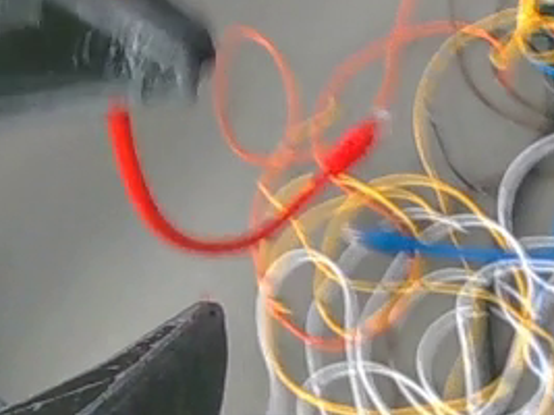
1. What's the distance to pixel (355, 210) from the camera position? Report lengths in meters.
Approx. 0.447 m.
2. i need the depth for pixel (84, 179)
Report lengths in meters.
Approx. 0.533 m.
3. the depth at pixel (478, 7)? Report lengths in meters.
Approx. 0.457 m.
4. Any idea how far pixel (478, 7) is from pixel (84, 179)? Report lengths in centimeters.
Approx. 26.4 cm.
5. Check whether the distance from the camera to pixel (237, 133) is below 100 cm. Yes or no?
Yes.
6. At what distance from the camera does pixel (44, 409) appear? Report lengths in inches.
Approx. 3.9 in.
